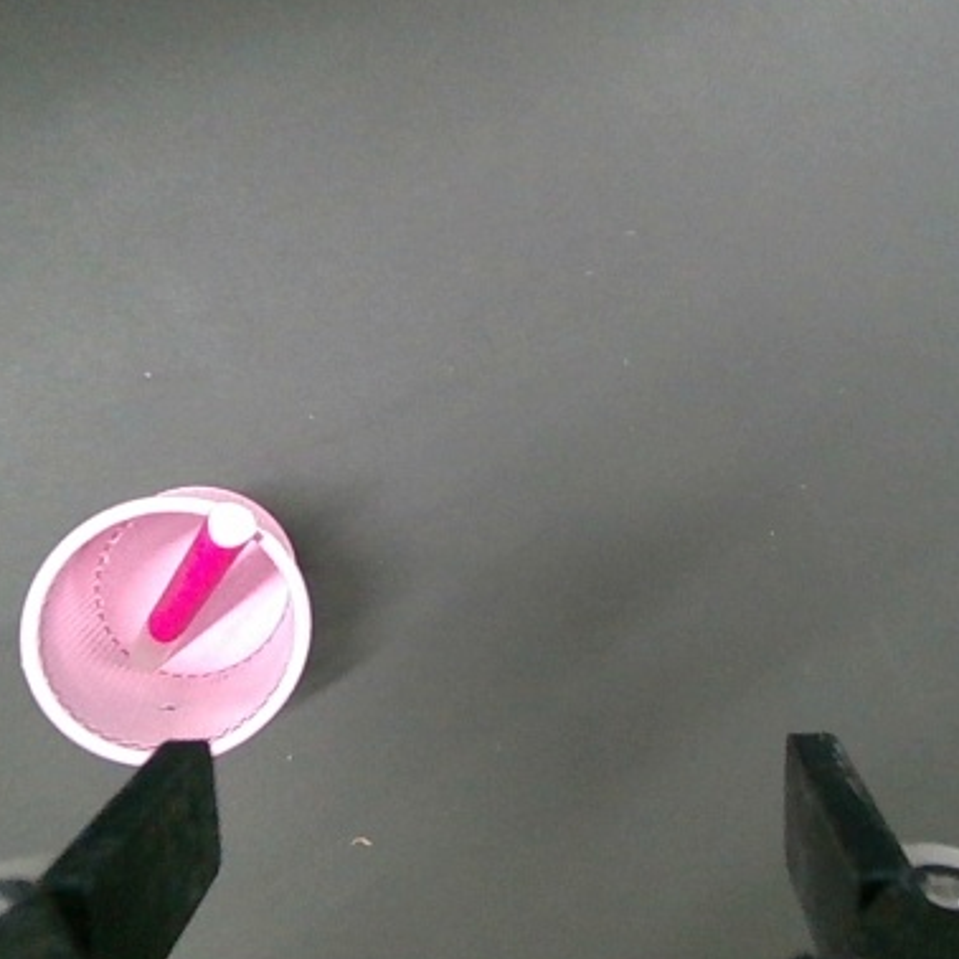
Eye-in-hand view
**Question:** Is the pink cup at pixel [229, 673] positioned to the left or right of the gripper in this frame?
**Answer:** left

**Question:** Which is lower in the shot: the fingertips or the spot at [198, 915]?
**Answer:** the spot at [198, 915]

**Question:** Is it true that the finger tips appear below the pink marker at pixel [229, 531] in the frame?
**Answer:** yes

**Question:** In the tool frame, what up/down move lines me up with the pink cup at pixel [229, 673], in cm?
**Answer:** 4.9 centimetres down

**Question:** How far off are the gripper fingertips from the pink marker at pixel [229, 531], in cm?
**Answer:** 21.5 centimetres

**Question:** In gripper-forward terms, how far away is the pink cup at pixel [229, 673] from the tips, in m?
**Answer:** 0.205 metres

